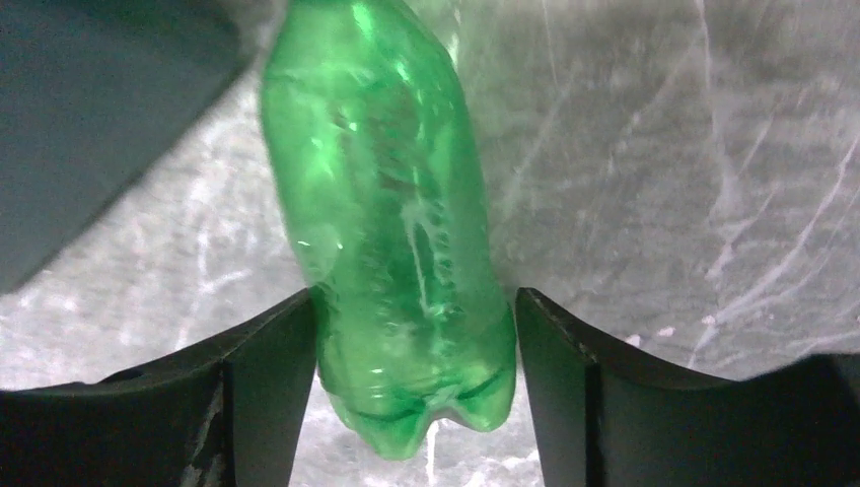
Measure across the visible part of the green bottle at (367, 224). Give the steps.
Real span ≈ 5.6 cm
Edge pixels: (291, 242), (484, 198)
Span in the image = sqrt((484 - 291)^2 + (242 - 198)^2) = 198 px
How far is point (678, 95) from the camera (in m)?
0.137
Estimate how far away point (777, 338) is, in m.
0.138
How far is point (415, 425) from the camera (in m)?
0.127
